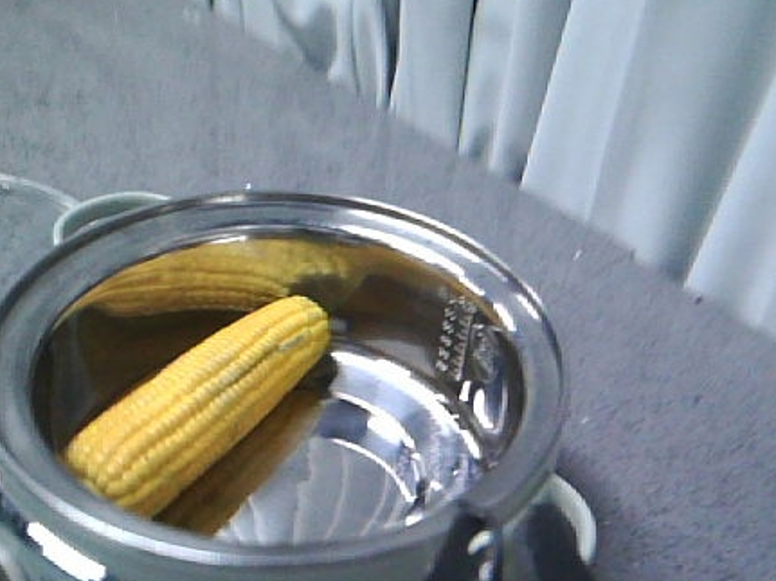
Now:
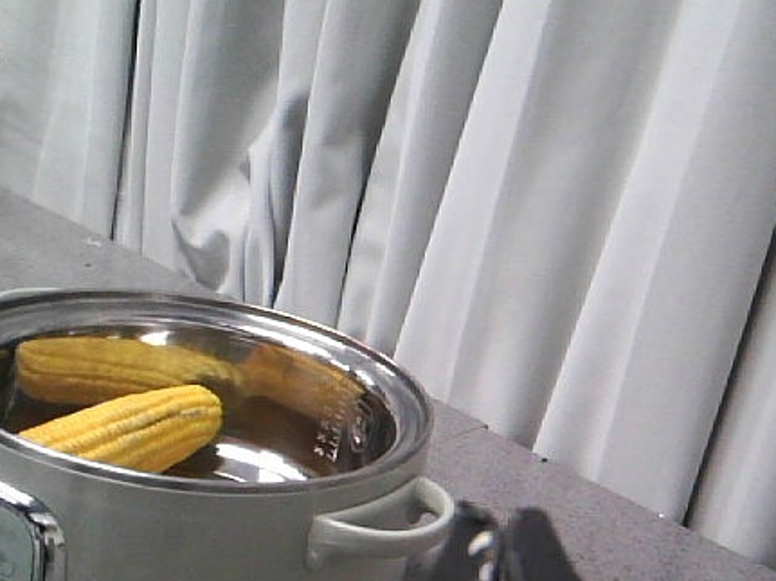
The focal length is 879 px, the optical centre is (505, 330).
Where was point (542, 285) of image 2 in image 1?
[706, 91]
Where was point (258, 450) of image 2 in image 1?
[375, 358]
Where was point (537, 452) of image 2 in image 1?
[691, 287]
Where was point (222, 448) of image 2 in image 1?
[336, 356]
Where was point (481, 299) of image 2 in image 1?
[629, 107]
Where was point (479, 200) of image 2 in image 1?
out of view
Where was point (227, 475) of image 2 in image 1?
[343, 395]
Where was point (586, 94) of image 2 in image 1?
out of view
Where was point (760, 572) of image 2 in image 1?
out of view
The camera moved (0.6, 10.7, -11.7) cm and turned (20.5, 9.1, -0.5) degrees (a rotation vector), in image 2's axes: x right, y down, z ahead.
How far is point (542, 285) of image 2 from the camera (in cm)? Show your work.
Match in image 1: (706, 91)
Lens distortion: small
Without the rotation = (706, 91) rotated by (-20.5, -9.1, 0.5) degrees = (558, 415)
Parallax in y = 415 − 285 = 130 px
Pixels from centre = 415 − 330 = 85 px
Depth = (focal length × move down − pixels from centre × move ahead) ÷ parallax = (879 × 10.7 − 85 × (-11.7)) ÷ 130 = (9405.3 − (-994.5)) ÷ 130 = 10399.8 ÷ 130 = 80.0 cm
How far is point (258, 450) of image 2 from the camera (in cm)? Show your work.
Match in image 1: (375, 358)
Lens distortion: small
Without the rotation = (375, 358) rotated by (-20.5, -9.1, 0.5) degrees = (207, 698)
Parallax in y = 698 − 450 = 248 px
Pixels from centre = 698 − 330 = 368 px
Depth = (focal length × move down − pixels from centre × move ahead) ÷ parallax = (879 × 10.7 − 368 × (-11.7)) ÷ 248 = (9405.3 − (-4305.6)) ÷ 248 = 13710.9 ÷ 248 = 55.3 cm
